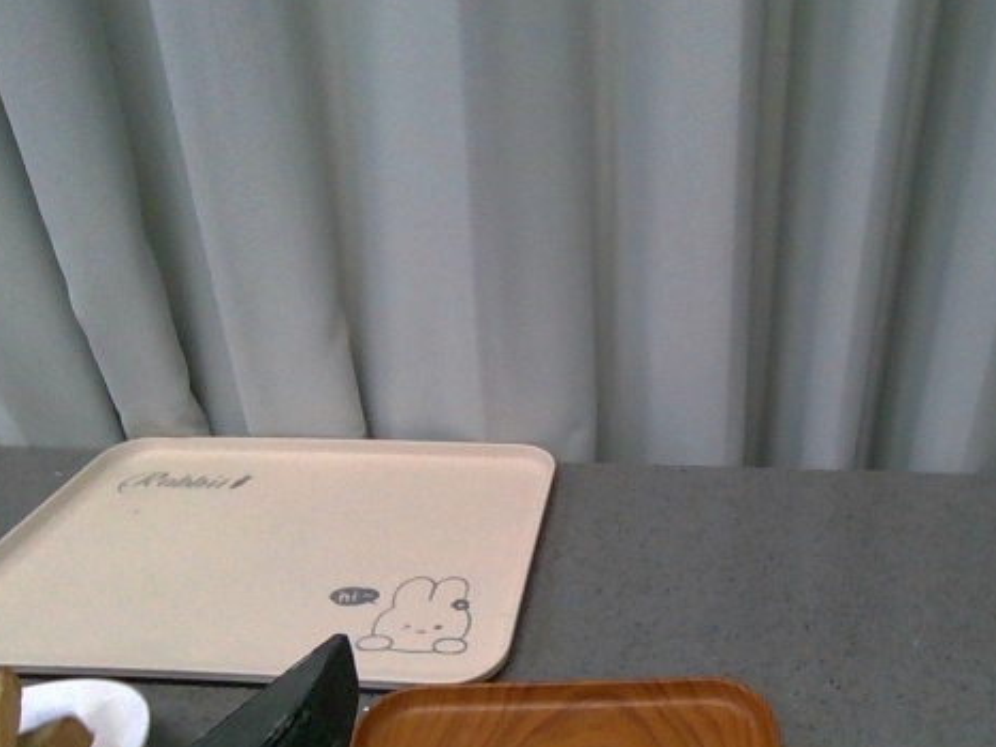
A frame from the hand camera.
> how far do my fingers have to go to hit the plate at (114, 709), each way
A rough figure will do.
left by 0.27 metres, down by 0.25 metres and forward by 0.23 metres
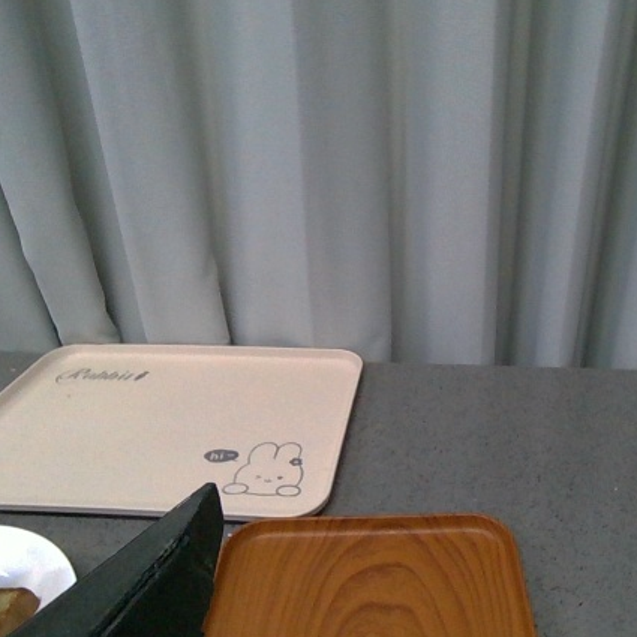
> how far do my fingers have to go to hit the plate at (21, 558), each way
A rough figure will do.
left by 0.28 metres, down by 0.26 metres and forward by 0.22 metres
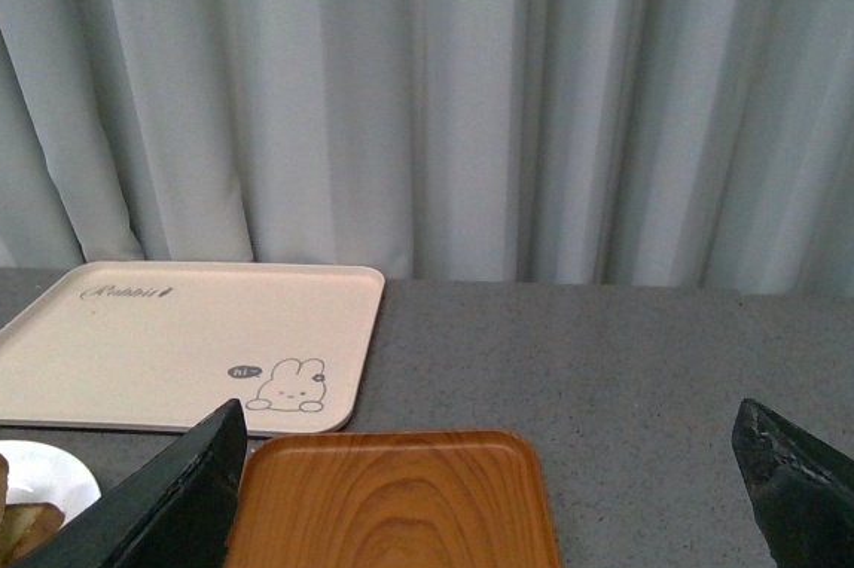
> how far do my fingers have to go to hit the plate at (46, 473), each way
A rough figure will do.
left by 0.28 metres, down by 0.26 metres and forward by 0.22 metres
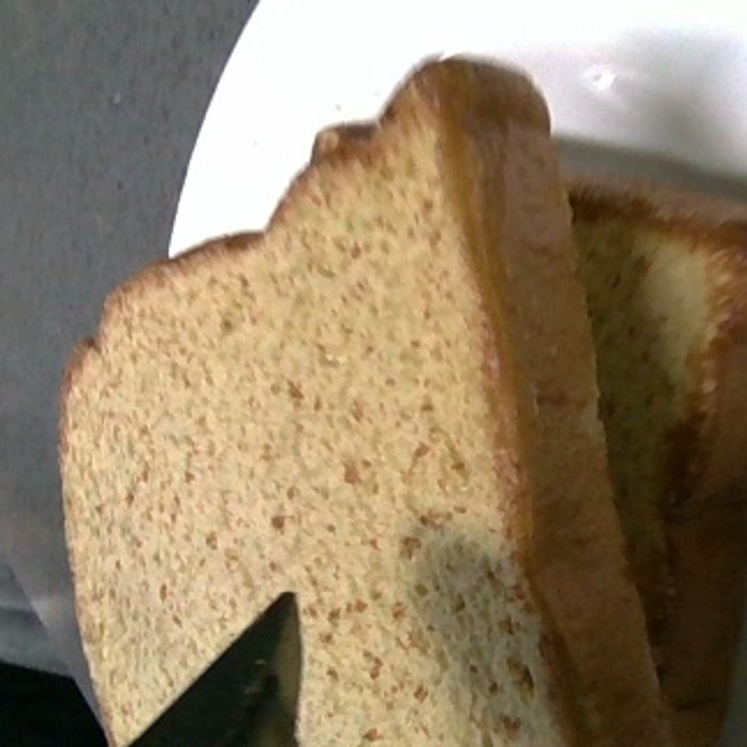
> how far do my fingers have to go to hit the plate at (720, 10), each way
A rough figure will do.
right by 0.03 metres, up by 0.06 metres and forward by 0.05 metres
